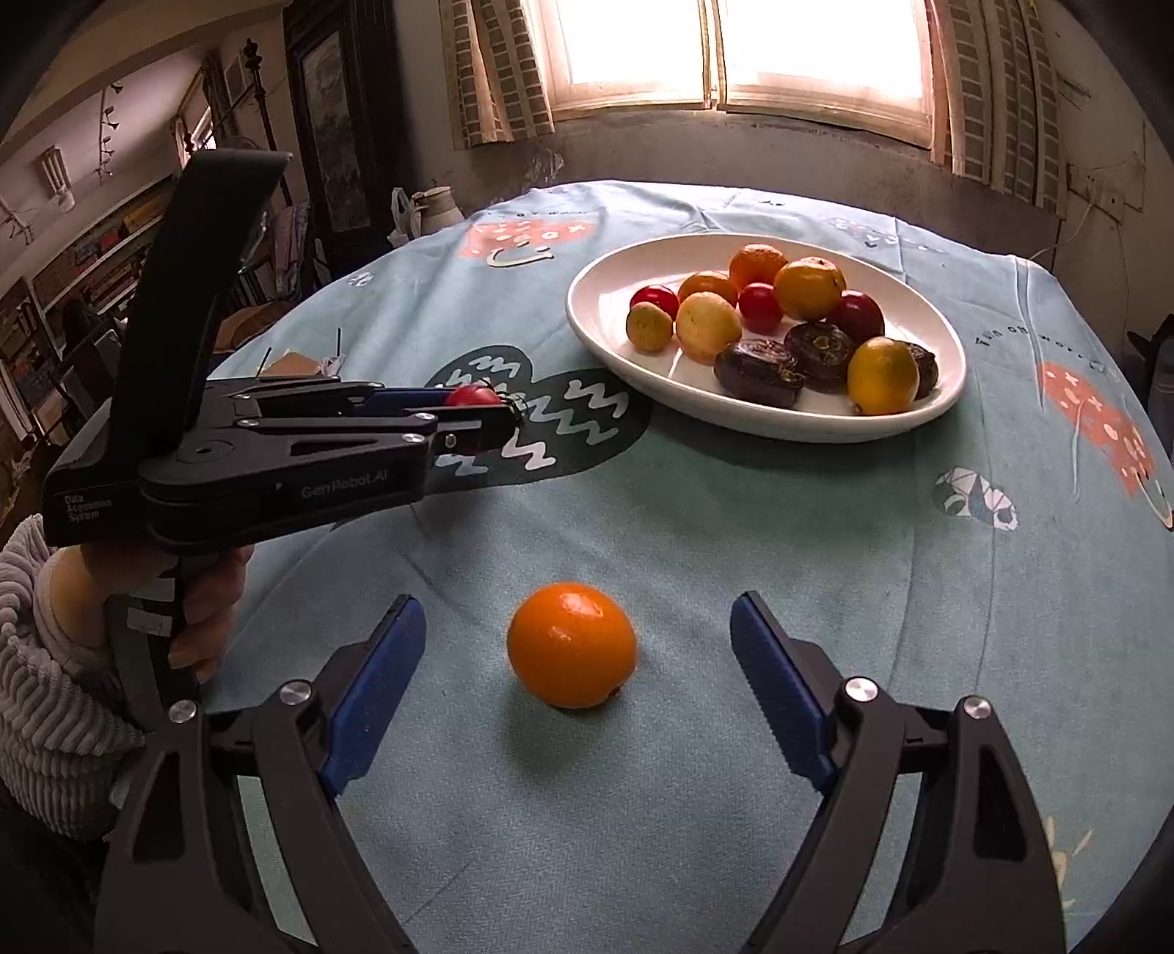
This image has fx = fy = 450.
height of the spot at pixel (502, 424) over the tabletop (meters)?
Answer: 0.031
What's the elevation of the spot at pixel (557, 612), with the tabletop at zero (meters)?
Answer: 0.029
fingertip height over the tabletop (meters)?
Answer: 0.025
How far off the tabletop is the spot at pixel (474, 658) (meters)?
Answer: 0.000
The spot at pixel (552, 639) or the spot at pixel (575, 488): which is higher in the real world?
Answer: spot at pixel (552, 639)
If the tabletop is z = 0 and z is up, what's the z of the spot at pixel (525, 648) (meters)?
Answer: 0.023
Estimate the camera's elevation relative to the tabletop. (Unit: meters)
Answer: 0.141
